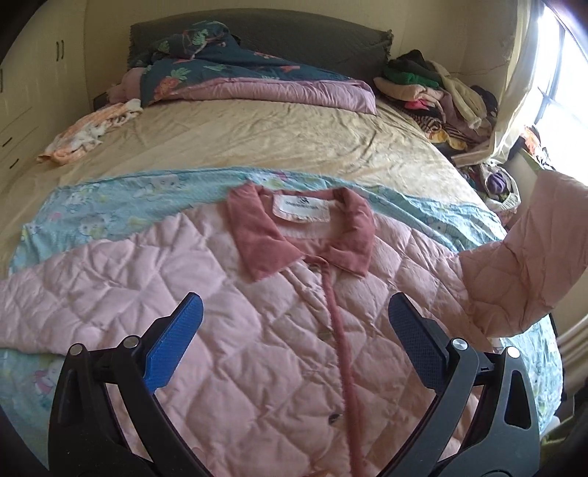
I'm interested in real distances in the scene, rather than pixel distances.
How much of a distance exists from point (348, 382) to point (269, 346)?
0.093m

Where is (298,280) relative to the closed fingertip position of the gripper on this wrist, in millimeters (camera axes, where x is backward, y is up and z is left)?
(-146, -21, -6)

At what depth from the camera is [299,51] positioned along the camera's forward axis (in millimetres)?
1261

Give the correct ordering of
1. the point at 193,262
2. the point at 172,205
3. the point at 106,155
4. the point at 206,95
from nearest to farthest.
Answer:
the point at 193,262 < the point at 172,205 < the point at 106,155 < the point at 206,95

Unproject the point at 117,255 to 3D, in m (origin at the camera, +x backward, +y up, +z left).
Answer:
(-0.245, -0.029, 0.247)

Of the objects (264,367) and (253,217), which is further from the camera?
(253,217)

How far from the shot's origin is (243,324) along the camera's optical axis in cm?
22.5

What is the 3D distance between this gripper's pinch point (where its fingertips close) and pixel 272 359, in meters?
0.118

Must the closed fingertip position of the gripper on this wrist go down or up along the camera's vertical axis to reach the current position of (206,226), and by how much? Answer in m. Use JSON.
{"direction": "up", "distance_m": 0.047}

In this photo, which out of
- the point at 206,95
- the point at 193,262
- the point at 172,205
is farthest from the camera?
the point at 206,95

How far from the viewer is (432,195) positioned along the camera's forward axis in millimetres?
565

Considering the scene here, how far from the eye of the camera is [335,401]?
17.9 cm

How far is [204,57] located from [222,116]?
1.891 feet

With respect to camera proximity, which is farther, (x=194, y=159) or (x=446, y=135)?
(x=446, y=135)

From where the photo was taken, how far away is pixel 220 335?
0.211 m

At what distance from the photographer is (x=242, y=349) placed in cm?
20.6

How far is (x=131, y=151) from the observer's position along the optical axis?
0.526 metres

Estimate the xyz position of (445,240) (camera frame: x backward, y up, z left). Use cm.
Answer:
(-40.8, -1.3, -32.5)

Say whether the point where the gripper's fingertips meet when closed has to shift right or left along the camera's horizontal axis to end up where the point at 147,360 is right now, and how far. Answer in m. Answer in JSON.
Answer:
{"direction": "left", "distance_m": 0.050}

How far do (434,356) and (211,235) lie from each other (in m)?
0.295

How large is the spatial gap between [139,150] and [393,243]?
699 mm

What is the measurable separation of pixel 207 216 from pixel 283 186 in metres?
0.192

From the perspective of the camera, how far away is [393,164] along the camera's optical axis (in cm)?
64.3

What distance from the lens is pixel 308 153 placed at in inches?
23.40

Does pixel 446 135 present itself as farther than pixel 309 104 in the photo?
Yes

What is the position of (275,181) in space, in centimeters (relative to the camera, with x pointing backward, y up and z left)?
(-47.4, 11.5, 3.8)

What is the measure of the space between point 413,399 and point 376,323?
109 millimetres
